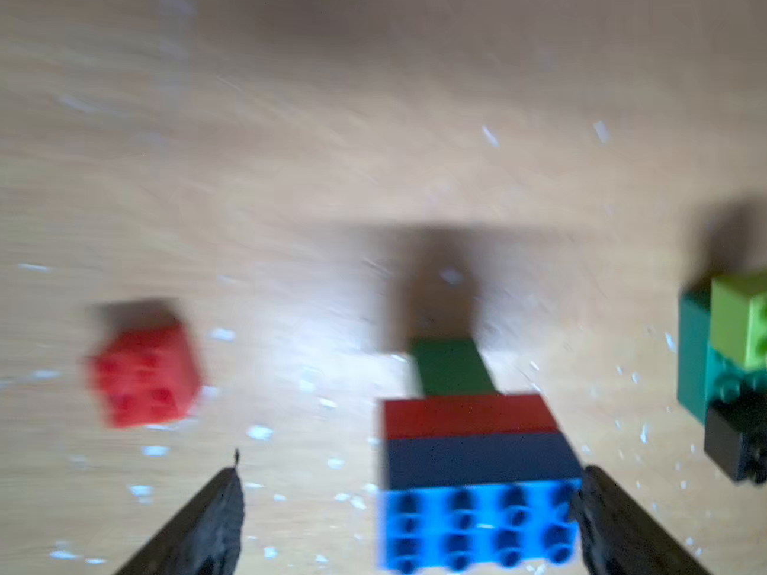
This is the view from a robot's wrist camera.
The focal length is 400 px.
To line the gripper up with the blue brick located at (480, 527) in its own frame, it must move 1.3 in down.
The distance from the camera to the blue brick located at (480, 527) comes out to 4.7 in.
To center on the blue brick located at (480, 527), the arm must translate right.
